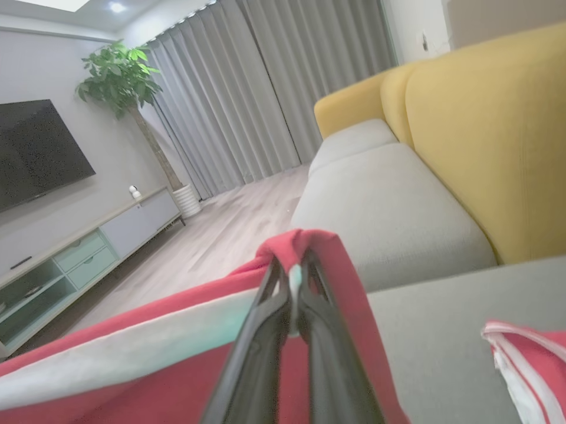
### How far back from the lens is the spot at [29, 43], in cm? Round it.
Somewhere near 271cm.

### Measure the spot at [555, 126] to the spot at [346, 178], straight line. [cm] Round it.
They're about 83cm apart.

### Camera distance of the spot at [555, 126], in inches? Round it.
Its depth is about 18in.

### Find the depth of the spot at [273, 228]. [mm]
Looks like 2167mm.

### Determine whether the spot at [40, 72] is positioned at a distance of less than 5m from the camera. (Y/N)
Y

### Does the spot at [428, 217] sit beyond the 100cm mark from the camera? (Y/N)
N

